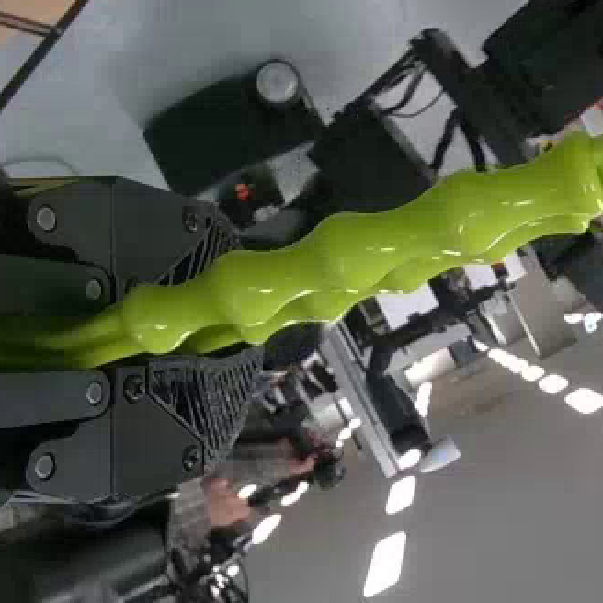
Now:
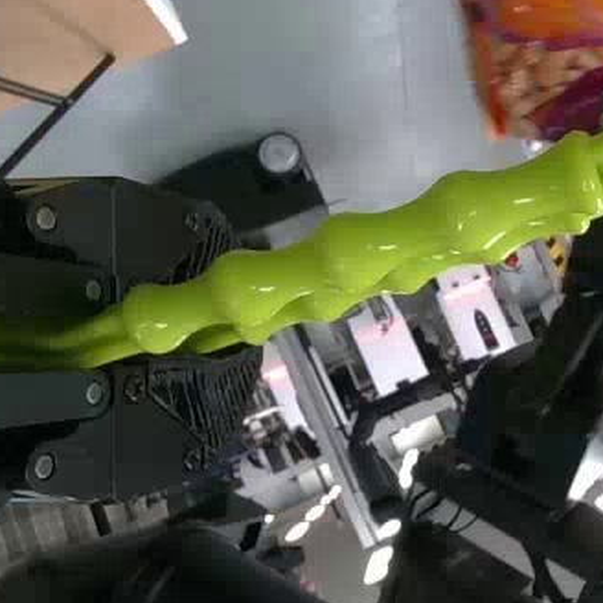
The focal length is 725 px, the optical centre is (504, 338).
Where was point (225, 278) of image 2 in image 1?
moved
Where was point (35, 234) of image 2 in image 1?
on the gripper
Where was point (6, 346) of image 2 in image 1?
on the gripper
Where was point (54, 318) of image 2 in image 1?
on the gripper
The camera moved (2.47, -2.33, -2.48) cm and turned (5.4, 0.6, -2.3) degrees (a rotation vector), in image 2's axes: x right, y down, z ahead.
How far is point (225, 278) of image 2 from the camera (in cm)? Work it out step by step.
In image 1: it moved, so can't triangulate
Depth by eye ≈ 13.8 cm
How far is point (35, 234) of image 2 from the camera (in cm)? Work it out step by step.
In image 1: it moves with the camera, so can't triangulate
Depth by eye ≈ 13.6 cm
